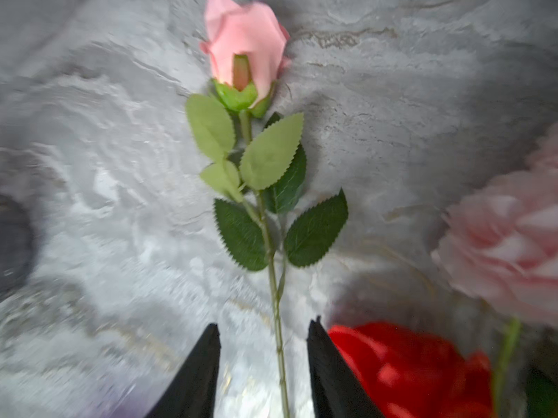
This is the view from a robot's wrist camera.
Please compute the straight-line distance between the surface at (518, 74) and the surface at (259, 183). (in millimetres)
The distance is about 172 mm.

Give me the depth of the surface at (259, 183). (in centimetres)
15.0 cm.

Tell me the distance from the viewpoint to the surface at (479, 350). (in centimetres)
It's about 14.3 cm away.

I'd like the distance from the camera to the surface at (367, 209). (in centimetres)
Close to 15.9 cm.

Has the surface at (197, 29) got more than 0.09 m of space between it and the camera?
Yep

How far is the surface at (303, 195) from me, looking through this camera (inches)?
About 6.6 in from the camera.

